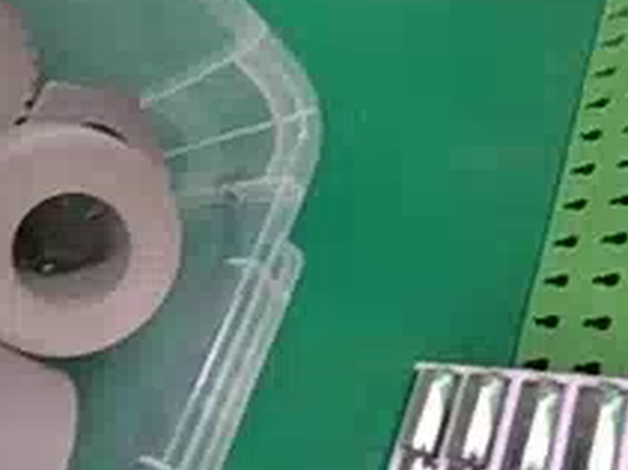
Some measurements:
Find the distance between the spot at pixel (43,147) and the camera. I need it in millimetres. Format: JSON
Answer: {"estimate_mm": 241}
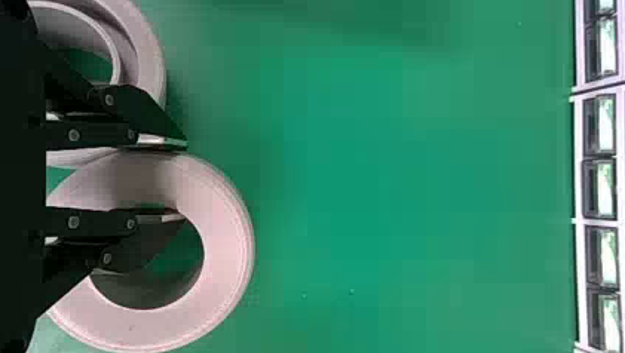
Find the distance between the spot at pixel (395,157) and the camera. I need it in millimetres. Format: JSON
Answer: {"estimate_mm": 300}
